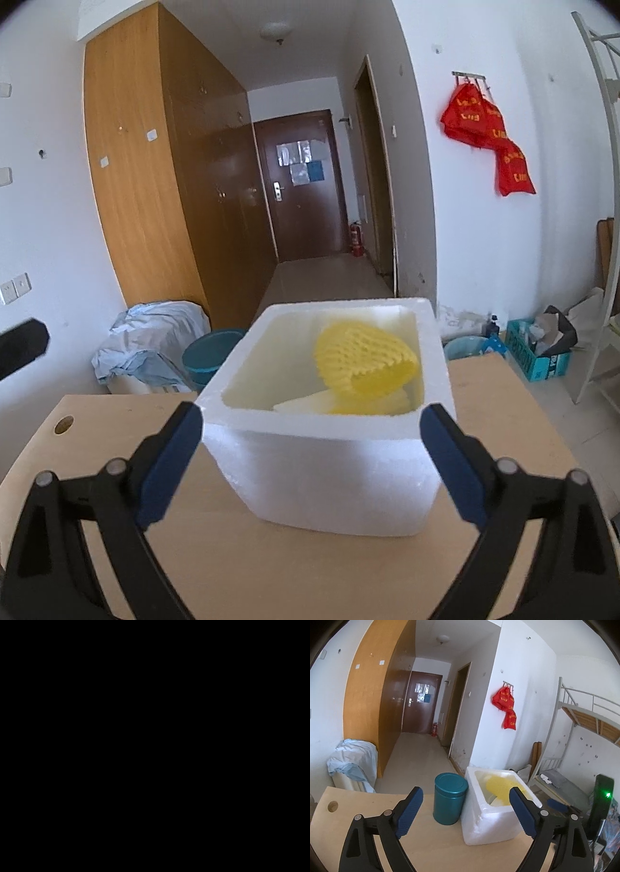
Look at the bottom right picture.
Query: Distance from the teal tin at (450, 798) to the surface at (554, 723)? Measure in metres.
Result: approx. 1.468m
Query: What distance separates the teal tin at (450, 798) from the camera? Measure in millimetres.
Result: approx. 270mm
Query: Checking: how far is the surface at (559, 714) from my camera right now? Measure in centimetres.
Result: approx. 168.6cm
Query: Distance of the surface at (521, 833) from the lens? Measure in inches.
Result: approx. 12.4in
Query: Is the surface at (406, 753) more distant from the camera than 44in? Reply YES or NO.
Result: YES
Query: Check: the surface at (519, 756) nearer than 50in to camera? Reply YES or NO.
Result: NO
